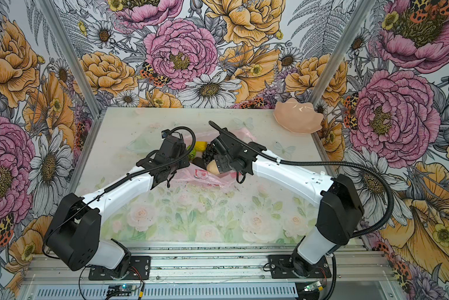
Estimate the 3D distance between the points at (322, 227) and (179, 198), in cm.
55.3
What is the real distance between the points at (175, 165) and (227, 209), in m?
0.33
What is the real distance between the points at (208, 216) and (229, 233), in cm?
9.7
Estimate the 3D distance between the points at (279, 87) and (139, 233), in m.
0.95
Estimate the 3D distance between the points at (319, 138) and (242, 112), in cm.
42.8
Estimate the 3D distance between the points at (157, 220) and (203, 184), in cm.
22.6
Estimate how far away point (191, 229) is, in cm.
84.1
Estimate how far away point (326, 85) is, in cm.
111.0
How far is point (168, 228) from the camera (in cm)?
84.1
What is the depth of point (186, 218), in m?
0.87
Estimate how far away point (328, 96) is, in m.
1.10
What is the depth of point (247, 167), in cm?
60.6
